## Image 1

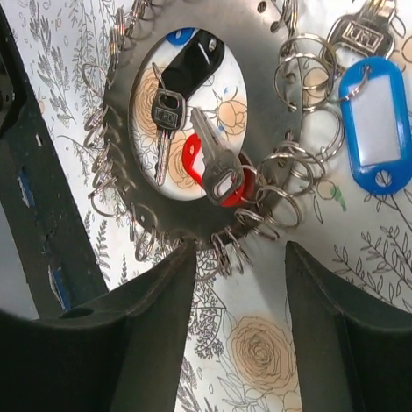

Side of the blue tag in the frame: right.
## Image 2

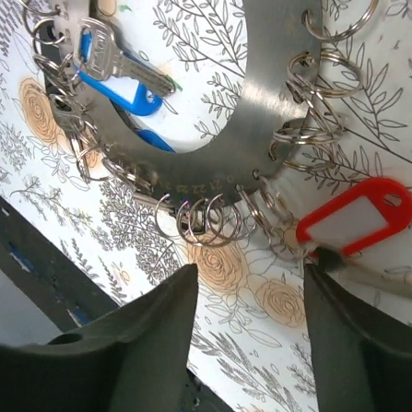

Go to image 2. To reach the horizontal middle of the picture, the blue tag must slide right.
